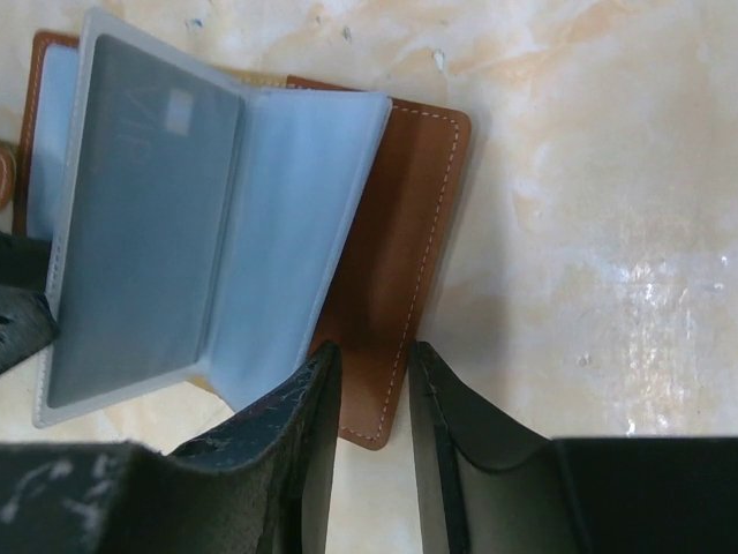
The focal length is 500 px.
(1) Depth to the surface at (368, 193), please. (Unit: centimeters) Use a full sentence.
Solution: In this image, the depth of the surface at (368, 193) is roughly 15.1 cm.
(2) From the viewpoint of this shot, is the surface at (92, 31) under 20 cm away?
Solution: Yes.
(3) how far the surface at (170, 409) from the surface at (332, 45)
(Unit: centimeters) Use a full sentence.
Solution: The surface at (170, 409) and the surface at (332, 45) are 13.6 cm apart.
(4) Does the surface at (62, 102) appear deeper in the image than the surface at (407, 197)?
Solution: Yes.
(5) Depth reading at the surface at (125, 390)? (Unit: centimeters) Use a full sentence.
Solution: The camera sees the surface at (125, 390) at a depth of 13.4 cm.
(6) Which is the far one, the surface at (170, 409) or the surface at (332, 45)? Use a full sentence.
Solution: Measured from the camera, the farther of the surface at (170, 409) and the surface at (332, 45) is the surface at (170, 409).
